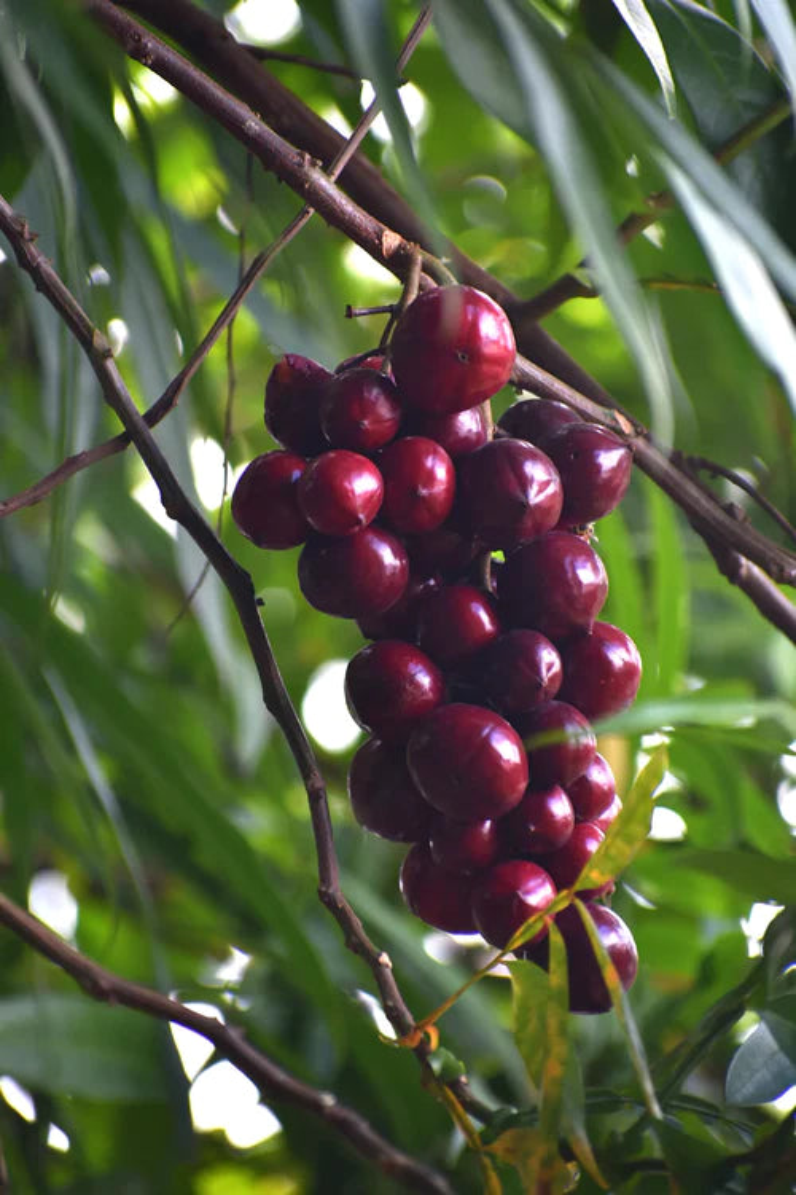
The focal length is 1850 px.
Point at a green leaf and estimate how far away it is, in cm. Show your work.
Location: (626, 827)
Opposite edges: (593, 886), (666, 751)
Size in the image = √((666 - 593)² + (886 - 751)²) = 153 px
Actual size ≈ 2.9 cm
Distance = focal length × actual size / size in the image = 1850 × 2.9 / 153 = 35.1 cm
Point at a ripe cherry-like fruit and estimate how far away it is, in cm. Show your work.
Location: (451, 349)
Opposite edges: (413, 405), (487, 295)
Size in the image = √((487 - 413)² + (405 - 295)²) = 133 px
Actual size ≈ 2.6 cm
Distance = focal length × actual size / size in the image = 1850 × 2.6 / 133 = 36.2 cm
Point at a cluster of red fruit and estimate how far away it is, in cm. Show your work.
Location: (462, 619)
Opposite edges: (398, 319), (577, 1007)
Size in the image = √((577 - 398)² + (1007 - 319)²) = 711 px
Actual size ≈ 14.5 cm
Distance = focal length × actual size / size in the image = 1850 × 14.5 / 711 = 37.7 cm
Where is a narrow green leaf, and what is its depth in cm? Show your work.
Location: (623, 1014)
Opposite edges: (581, 901), (659, 1117)
Size in the image = √((659 - 581)² + (1117 - 901)²) = 230 px
Actual size ≈ 4.3 cm
Distance = focal length × actual size / size in the image = 1850 × 4.3 / 230 = 34.6 cm
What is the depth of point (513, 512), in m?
0.367
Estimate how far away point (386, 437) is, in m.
0.377
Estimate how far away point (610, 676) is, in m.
0.385
